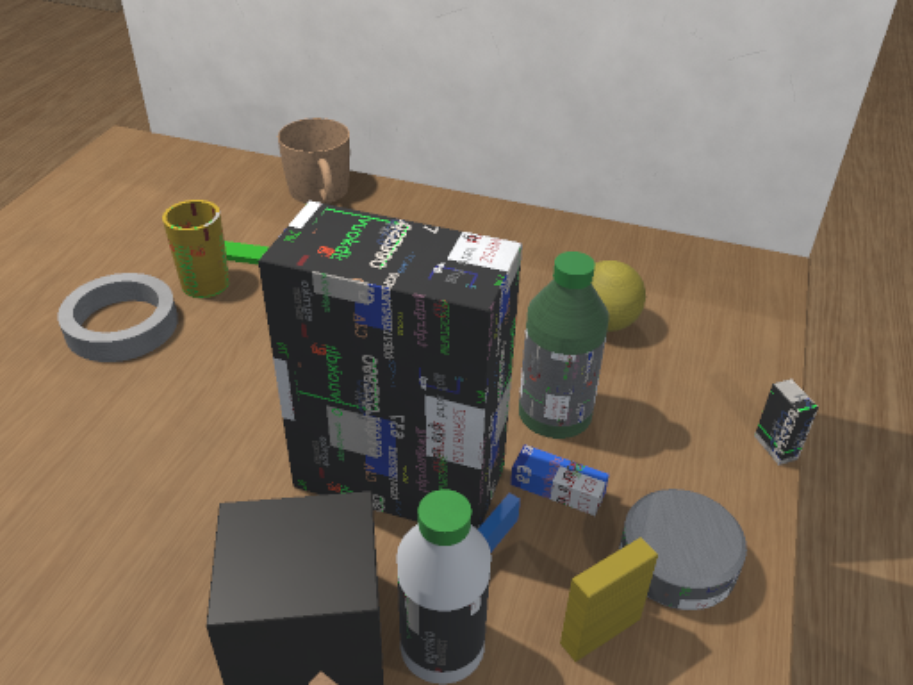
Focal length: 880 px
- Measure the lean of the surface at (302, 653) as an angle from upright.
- 0°
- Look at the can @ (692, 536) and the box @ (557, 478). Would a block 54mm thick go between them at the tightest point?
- No
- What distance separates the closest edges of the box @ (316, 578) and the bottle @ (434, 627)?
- 12mm
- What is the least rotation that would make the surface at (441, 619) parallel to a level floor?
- 90°
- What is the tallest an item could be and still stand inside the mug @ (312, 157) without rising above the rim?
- 65mm
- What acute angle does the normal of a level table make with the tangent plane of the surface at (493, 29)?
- 0°
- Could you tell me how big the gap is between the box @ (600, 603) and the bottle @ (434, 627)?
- 51mm
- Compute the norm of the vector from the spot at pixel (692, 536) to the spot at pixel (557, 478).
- 108mm
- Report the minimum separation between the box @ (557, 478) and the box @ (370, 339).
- 10mm
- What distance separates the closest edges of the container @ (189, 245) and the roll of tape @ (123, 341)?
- 17mm
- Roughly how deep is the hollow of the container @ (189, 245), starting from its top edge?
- 79mm
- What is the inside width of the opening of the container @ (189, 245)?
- 46mm
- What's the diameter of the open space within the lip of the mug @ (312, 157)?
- 76mm
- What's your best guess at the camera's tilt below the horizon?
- 41°
